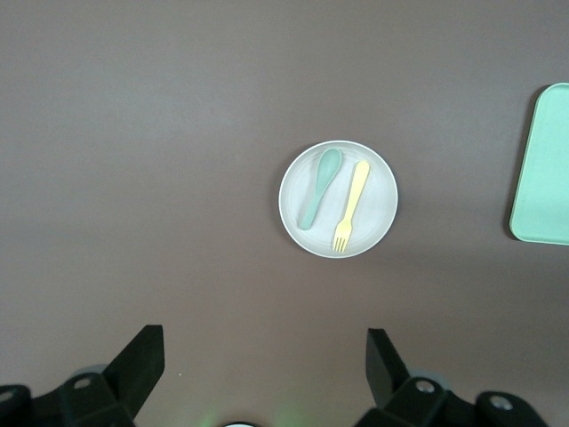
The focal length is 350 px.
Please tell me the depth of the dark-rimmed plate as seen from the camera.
This image doesn't seem to have a dark-rimmed plate in it.

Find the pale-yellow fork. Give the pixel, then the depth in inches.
column 350, row 205, 23.4 inches

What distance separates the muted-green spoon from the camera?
Its depth is about 23.0 inches.

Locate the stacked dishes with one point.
I can't see the stacked dishes here.

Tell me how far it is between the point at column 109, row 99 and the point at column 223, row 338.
Just about 18.4 inches.

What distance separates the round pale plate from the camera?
23.3 inches or so.

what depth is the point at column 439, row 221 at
Roughly 23.8 inches.

